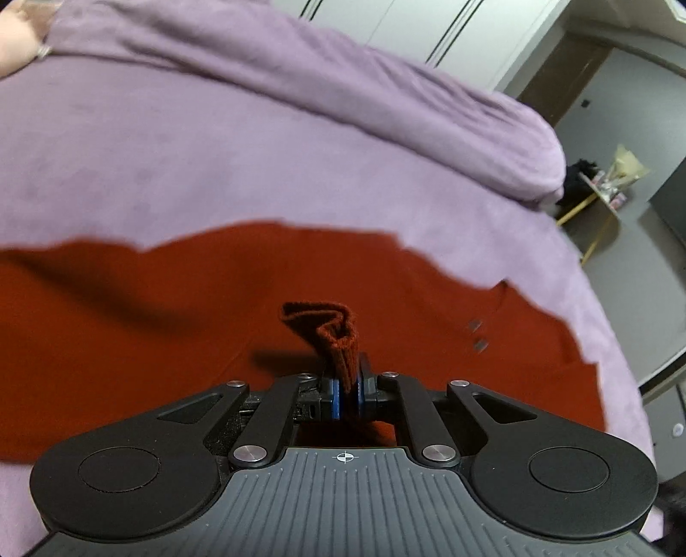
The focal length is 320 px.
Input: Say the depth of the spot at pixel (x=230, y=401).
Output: 8.1 centimeters or so.
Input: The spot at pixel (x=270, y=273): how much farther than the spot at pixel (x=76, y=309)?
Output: Roughly 8.5 centimeters.
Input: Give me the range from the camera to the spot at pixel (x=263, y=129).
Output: Roughly 39.2 centimeters.
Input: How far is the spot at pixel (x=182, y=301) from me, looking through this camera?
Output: I'd say 17.4 centimeters.
